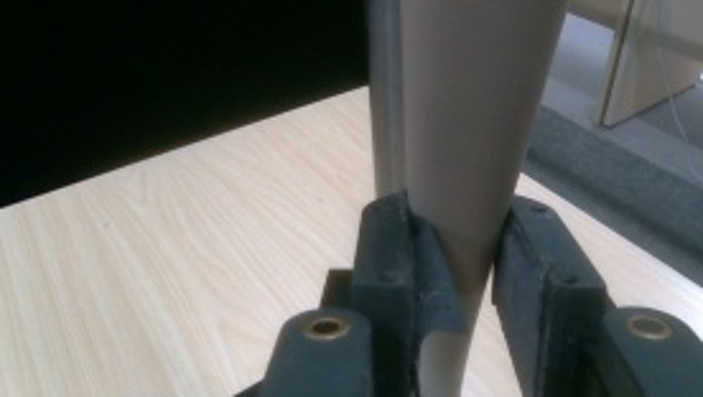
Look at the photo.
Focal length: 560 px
What's the distance to the handle @ <475, 87> from the camera position (inches)?
=> ~2.9 in
I need to know: is the spot at pixel <607, 125> over 100 in from the camera? Return a boolean.
=> false
Please compute the straight-line distance between the handle @ <475, 87> and the spot at pixel <278, 49>. (Unit: inches)
=> ~30.1 in
how far away is the spot at pixel <278, 49> from the camera in this shot
(Unit: inches)
=> ~31.7 in
